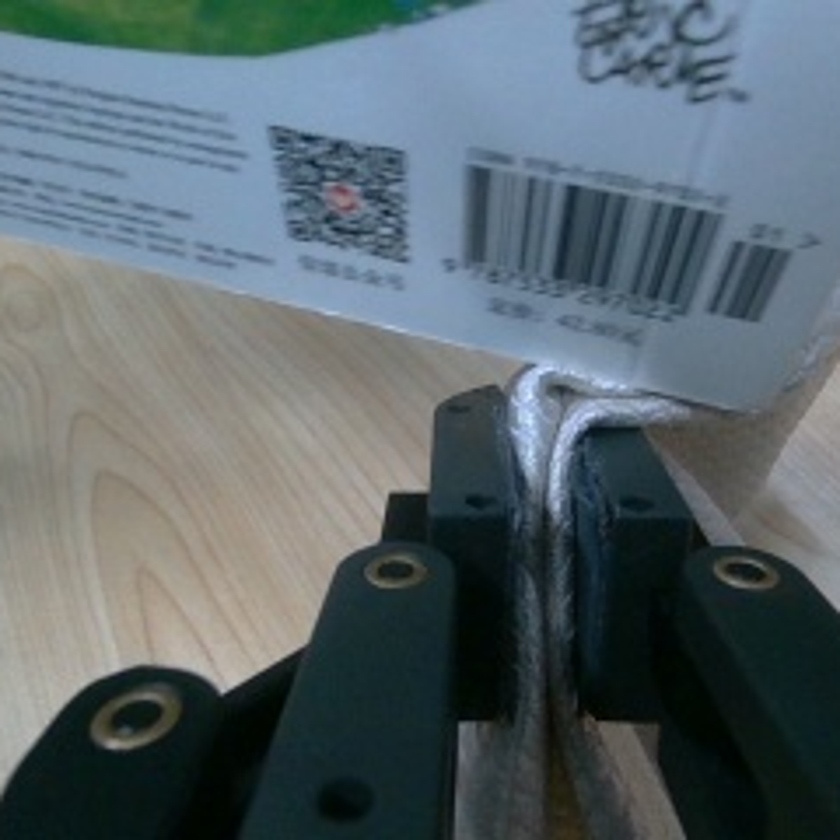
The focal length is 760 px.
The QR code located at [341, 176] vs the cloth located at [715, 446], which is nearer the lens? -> QR code
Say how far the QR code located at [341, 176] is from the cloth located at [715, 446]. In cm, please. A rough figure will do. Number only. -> 7
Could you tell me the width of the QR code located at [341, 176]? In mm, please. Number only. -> 14
